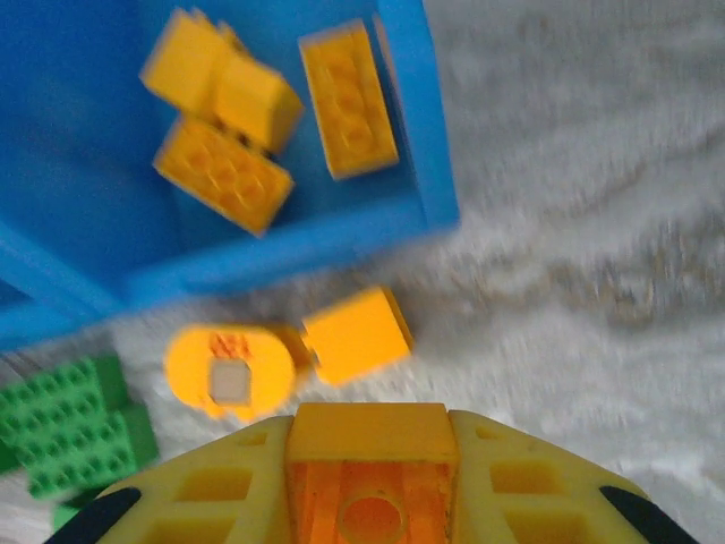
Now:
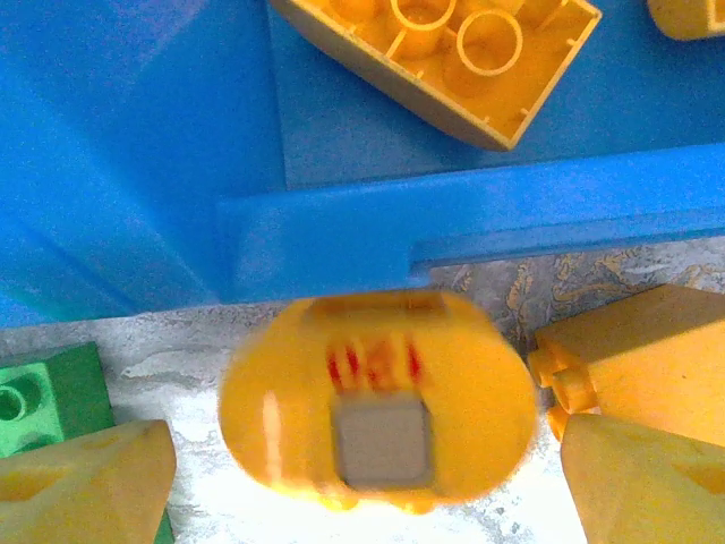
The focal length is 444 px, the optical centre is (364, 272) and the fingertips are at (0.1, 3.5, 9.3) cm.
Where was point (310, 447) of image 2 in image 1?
[201, 383]
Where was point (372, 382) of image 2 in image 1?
[228, 354]
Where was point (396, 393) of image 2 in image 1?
[237, 359]
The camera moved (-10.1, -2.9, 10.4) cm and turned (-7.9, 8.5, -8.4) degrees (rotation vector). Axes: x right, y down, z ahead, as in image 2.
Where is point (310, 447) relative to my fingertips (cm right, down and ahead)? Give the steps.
In image 1: (201, 383)
Lens distortion: small
Corrected for the turn = (201, 383) rotated by (7.9, -8.5, 8.4) degrees = (115, 294)
Parallax in x = 115 - 310 = -195 px
Pixels from centre = 115 - 364 = -249 px
Depth = (focal length · move right - pixels from centre · move ahead) / parallax = (444 · (-10.1) - (-249) · 10.4) / (-195) = (-4484.4 - (-2589.6)) / (-195) = -1894.8 / (-195) = 9.7 cm
Right of the camera = (x - centre x) · depth / focal length = (310 - 364) · 9.7 / 444 = -1.2 cm
Down from the camera = (y - centre y) · depth / focal length = (447 - 272) · 9.7 / 444 = 3.8 cm
Offset = (right, down, depth) - fingertips = (-1.2, 3.8, 9.7) - (0.1, 3.5, 9.3) = (-1.3, 0.3, 0.4) cm
Between the fingers? yes
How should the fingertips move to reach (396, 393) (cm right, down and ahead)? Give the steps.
In image 1: (237, 359)
Lens distortion: small
Corrected for the turn = (237, 359) rotated by (7.9, -8.5, 8.4) degrees = (157, 275)
Parallax in x = 157 - 396 = -239 px
Pixels from centre = 157 - 364 = -207 px
Depth = (focal length · move right - pixels from centre · move ahead) / parallax = (444 · (-10.1) - (-207) · 10.4) / (-239) = (-4484.4 - (-2152.8)) / (-239) = -2331.6 / (-239) = 9.8 cm
Right of the camera = (x - centre x) · depth / focal length = (396 - 364) · 9.8 / 444 = 0.7 cm
Down from the camera = (y - centre y) · depth / focal length = (393 - 272) · 9.8 / 444 = 2.7 cm
Offset = (right, down, depth) - fingertips = (0.7, 2.7, 9.8) - (0.1, 3.5, 9.3) = (0.6, -0.8, 0.5) cm
Between the fingers? maybe
